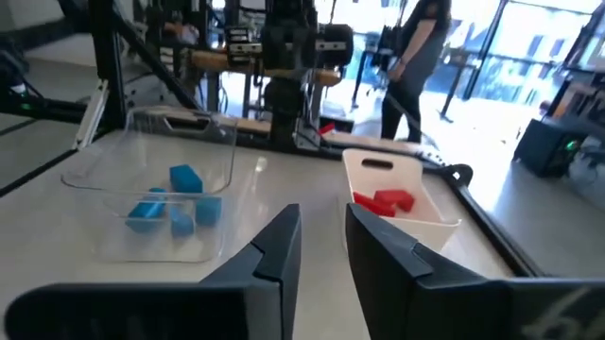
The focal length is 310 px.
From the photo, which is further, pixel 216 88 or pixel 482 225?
pixel 216 88

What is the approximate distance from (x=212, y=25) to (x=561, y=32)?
4284 millimetres

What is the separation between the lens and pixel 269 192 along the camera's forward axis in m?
0.528

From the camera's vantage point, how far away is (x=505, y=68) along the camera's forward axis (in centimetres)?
395.6

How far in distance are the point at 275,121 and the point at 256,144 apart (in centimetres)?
6.6

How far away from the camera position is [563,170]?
115.63 inches

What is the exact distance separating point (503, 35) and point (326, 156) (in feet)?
14.642

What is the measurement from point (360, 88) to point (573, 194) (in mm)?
2415

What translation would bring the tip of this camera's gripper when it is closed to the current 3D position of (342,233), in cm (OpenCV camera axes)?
(5.0, 7.7, 33.6)

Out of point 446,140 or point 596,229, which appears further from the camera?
point 446,140

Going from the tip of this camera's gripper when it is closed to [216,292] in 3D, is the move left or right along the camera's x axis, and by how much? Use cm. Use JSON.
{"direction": "left", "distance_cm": 2.0}

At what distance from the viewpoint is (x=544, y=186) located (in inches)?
109.47

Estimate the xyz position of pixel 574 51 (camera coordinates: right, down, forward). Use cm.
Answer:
(318.5, -135.1, 354.2)

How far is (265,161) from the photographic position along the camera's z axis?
0.628m

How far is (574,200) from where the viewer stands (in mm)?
2609

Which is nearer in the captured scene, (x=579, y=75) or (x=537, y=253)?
(x=537, y=253)

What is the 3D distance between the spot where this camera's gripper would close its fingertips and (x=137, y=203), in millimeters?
336

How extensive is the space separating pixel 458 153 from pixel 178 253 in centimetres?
334.0

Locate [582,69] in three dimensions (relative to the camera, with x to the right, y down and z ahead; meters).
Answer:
(2.889, -1.004, 3.116)

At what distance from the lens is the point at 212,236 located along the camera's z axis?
0.411 metres

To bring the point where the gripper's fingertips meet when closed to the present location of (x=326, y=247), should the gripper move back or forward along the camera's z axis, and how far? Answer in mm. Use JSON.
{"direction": "forward", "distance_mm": 314}

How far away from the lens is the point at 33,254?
0.343 m

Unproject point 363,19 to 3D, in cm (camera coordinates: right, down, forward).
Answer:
(77.2, -183.1, 377.7)

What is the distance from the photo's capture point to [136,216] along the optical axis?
14.80 inches

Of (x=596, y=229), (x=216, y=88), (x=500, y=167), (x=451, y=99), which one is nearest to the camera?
(x=216, y=88)

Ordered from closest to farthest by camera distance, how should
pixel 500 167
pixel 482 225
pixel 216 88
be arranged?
pixel 482 225, pixel 216 88, pixel 500 167

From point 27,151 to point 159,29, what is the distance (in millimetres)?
1433
